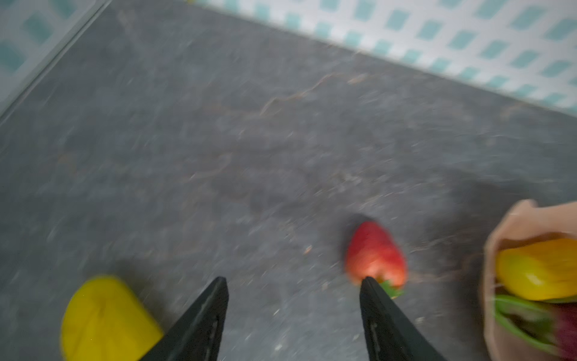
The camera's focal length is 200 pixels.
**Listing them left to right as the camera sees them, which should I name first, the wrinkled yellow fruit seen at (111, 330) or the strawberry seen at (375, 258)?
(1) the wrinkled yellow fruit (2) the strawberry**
(1) the wrinkled yellow fruit

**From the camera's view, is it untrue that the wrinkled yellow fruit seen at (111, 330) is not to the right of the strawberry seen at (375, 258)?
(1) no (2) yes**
(1) no

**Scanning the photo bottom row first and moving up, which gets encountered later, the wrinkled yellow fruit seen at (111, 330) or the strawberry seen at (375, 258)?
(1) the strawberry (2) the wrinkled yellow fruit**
(1) the strawberry

